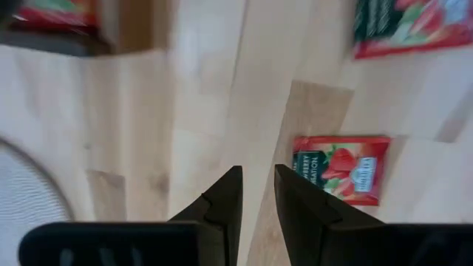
Input: What is the current distance between the fingertips and the red strawberry sachet at [338, 162] in inches?
Output: 4.5 in
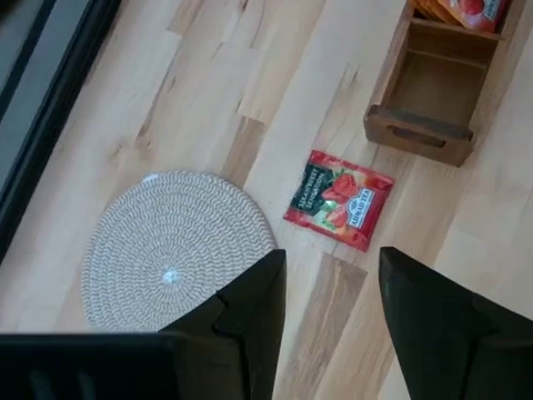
Input: What is the current distance between the fingertips and the red sachet at [338, 201] in inches?
Output: 7.6 in
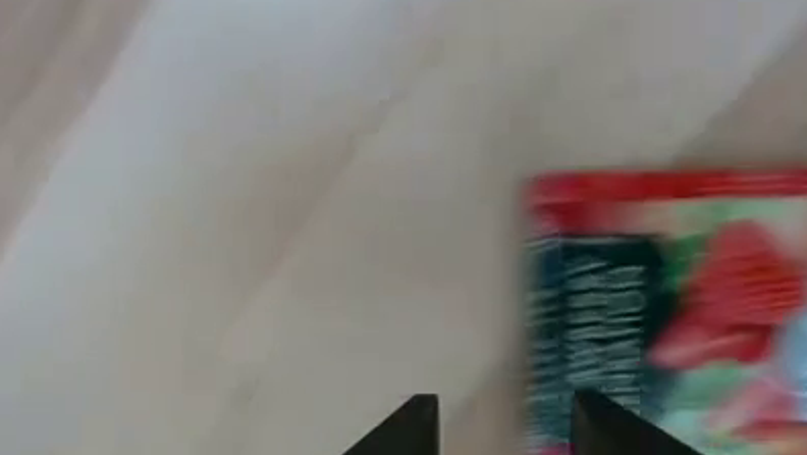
Input: What is the current distance between the fingertips and the red strawberry tea sachet in inches?
Output: 2.1 in
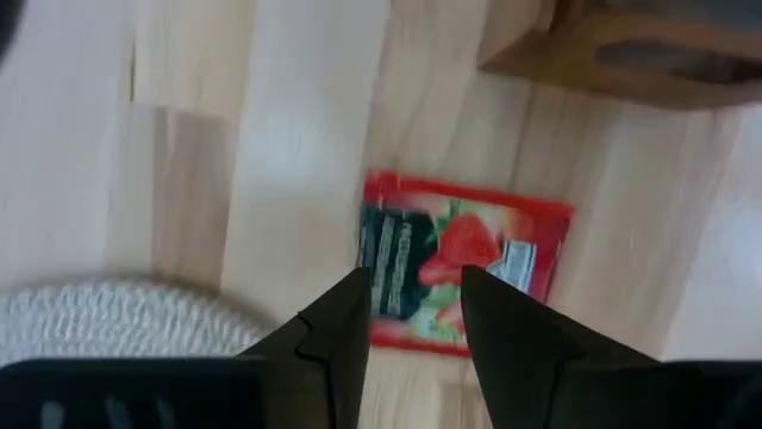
Input: What is the current distance between the fingertips and the red strawberry sachet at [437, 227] in inches?
Output: 1.3 in
